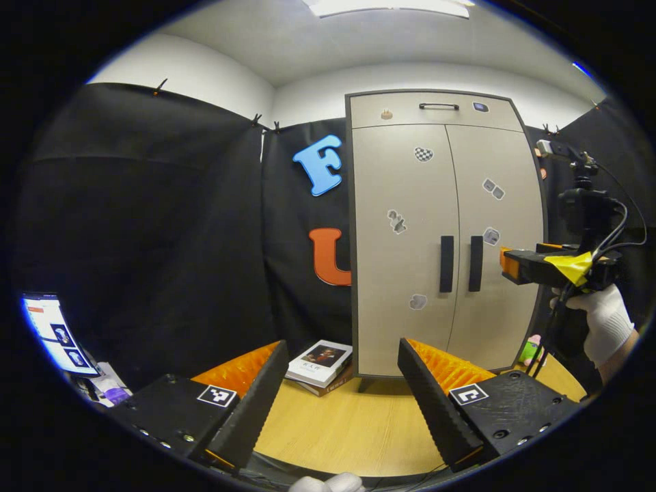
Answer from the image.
Is it the spot at column 473, row 301 or the spot at column 282, row 168 that's farther from the camera?
the spot at column 282, row 168
Which object has the greater depth, the spot at column 287, row 98 or the shoe cabinet near column 445, row 232?
the spot at column 287, row 98
From the spot at column 335, row 96, how far is the shoe cabinet near column 445, row 232 (mm)? A rough figure will do.
1344 mm
Report the depth value at the spot at column 340, row 231. In mm, please. A rough figure will do.
1024 mm
Which object has the greater depth, the spot at column 335, row 96 or the spot at column 471, row 212?
the spot at column 335, row 96
